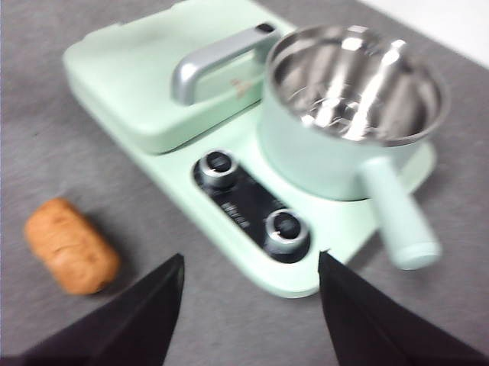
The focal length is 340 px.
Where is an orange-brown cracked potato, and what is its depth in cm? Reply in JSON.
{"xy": [71, 245], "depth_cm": 28.5}
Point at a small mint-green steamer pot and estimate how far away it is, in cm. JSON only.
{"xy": [348, 114], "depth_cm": 36.2}
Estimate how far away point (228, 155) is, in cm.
32.2
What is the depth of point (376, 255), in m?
0.364
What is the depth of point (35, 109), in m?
0.432
